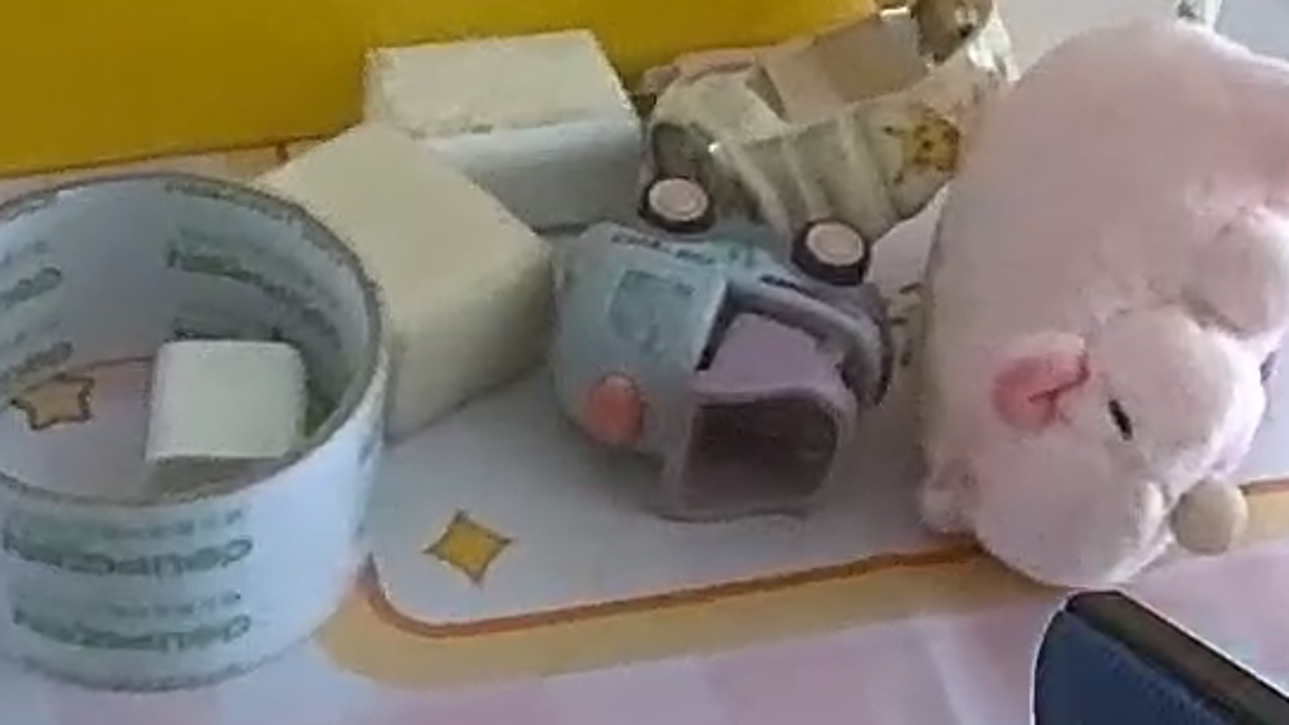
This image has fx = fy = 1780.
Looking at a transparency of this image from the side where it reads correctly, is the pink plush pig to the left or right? Right.
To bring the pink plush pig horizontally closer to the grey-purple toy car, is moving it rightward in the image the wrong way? Yes.
